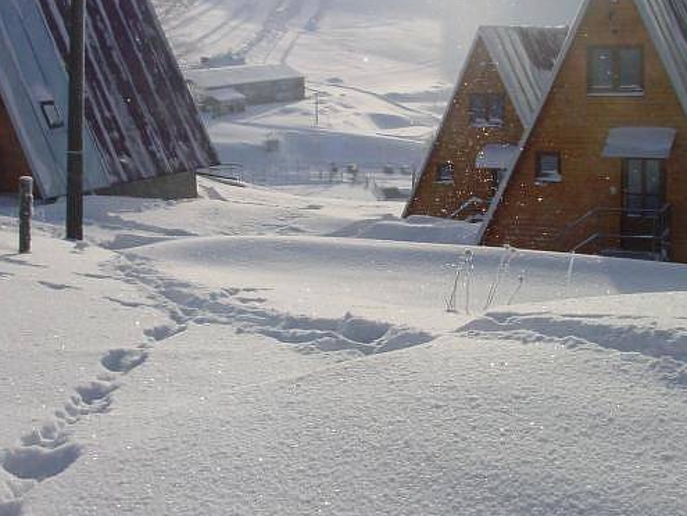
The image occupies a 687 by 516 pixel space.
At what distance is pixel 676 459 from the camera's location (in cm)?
471

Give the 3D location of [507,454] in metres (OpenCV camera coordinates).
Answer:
(0.83, 1.00, 4.78)

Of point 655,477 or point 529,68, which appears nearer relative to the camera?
point 655,477

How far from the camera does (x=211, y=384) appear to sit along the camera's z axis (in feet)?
21.1

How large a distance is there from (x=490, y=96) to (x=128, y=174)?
11.2 meters

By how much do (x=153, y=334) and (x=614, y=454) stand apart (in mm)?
4414

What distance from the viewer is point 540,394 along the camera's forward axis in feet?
18.0

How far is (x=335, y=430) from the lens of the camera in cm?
517

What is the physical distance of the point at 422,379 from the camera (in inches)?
230

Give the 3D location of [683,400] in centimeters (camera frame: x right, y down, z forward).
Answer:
(195, 81, 537)

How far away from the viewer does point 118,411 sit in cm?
592

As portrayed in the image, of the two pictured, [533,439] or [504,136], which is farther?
[504,136]

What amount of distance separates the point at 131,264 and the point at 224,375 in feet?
16.8

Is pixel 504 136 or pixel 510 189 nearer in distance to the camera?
pixel 510 189

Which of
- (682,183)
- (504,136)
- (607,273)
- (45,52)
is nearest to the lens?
(607,273)

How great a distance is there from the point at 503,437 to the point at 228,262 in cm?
781

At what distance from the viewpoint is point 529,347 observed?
6.36 meters

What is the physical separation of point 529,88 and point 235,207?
411 inches

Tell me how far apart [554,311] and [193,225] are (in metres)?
13.5

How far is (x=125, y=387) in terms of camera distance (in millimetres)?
6449

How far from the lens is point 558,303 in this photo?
8080 millimetres

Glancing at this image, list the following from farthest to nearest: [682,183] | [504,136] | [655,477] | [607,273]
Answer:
1. [504,136]
2. [682,183]
3. [607,273]
4. [655,477]

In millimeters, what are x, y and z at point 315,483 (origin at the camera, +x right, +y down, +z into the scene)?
(-140, 1120, 4640)
